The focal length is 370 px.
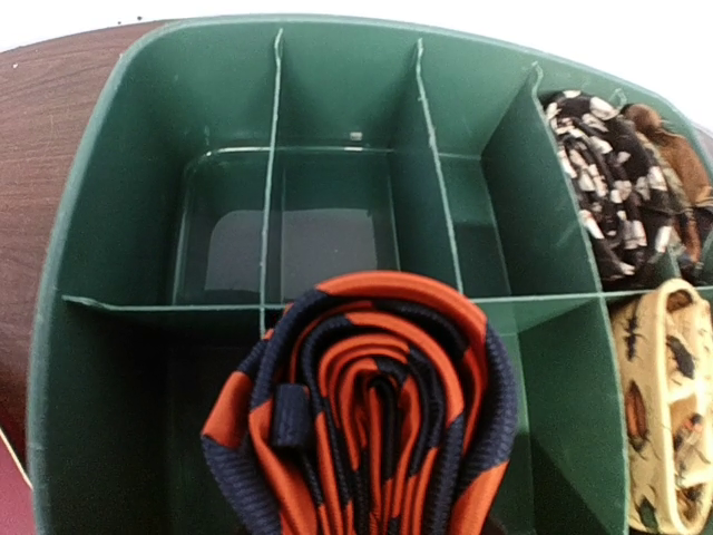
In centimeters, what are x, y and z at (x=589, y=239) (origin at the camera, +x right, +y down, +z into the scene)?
(9.0, -1.6, 13.3)

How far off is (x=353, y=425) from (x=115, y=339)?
9.7 centimetres

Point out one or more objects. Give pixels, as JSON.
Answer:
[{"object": "rolled striped tie", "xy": [369, 411]}]

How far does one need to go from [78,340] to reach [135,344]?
0.121 feet

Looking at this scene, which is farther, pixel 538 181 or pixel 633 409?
pixel 538 181

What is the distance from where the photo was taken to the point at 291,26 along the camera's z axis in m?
0.131

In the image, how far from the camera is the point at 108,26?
24.1cm

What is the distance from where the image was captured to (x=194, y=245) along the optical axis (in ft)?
0.569

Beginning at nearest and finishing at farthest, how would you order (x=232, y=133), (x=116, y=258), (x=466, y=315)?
1. (x=466, y=315)
2. (x=116, y=258)
3. (x=232, y=133)

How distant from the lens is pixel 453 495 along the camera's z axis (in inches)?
2.27

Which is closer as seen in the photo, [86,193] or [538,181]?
[86,193]

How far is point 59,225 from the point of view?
0.084m

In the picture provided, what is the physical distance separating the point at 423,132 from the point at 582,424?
136 millimetres

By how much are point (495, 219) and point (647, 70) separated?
332mm

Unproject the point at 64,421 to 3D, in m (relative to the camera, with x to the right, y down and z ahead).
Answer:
(-0.087, 0.041, 0.078)

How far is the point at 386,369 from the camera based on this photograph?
75 millimetres

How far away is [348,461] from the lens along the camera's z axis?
68mm

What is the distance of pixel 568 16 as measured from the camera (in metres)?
0.261
